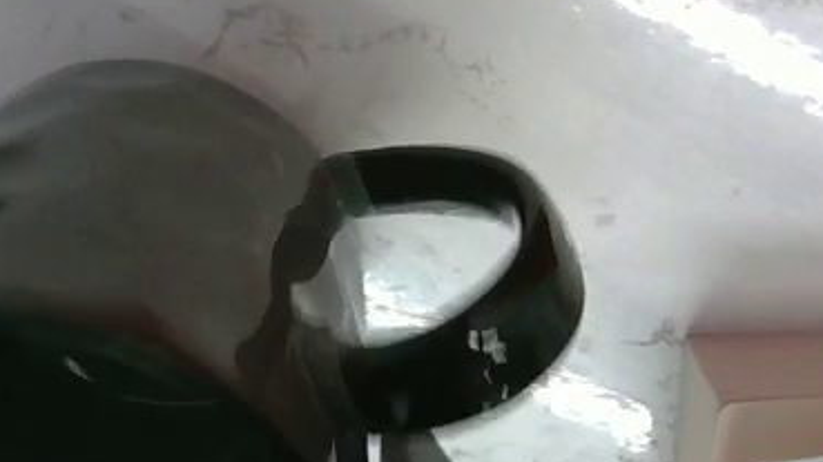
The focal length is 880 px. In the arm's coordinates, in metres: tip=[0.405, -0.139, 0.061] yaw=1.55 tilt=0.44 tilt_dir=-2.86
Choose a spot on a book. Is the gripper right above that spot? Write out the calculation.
Book: at (768, 396)
Spot straight below the gripper: (339, 418)
Error right in the image ≈ 0.077 m
Error up in the image ≈ -0.004 m
Image right, in the arm's axes = (cos(yaw), sin(yaw)) = (cos(1.55), sin(1.55)) = (0.021, 1.000)
Image up, in the arm's axes = (-sin(yaw), cos(yaw)) = (-1.000, 0.021)
Move = error right × image right + error up × image up = 0.077 × (0.021, 1.000) + (-0.004) × (-1.000, 0.021) = (0.006, 0.077) m
New position = tip + move = (0.405, -0.139) + (0.006, 0.077) = (0.411, -0.062) m
Distance to move = √(0.006² + 0.077²) = 0.077 m
Lined up (within 0.02 m)? 0.077 ≥ 0.02, so no
